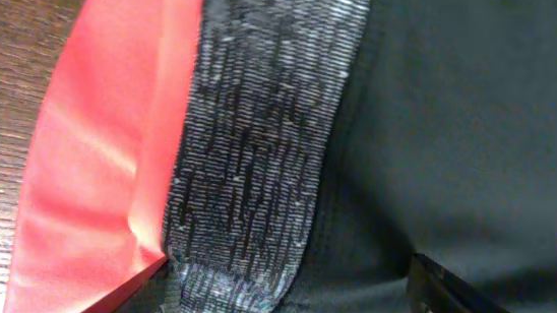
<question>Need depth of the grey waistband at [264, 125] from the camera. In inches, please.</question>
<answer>3.7 in</answer>
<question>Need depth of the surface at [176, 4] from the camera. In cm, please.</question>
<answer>8.9 cm</answer>
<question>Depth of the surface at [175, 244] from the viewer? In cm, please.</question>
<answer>9.6 cm</answer>
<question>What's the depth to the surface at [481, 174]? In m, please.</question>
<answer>0.108 m</answer>
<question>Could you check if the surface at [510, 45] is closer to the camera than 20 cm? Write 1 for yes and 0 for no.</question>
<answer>1</answer>
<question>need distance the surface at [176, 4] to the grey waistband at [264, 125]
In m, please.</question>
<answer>0.040 m</answer>
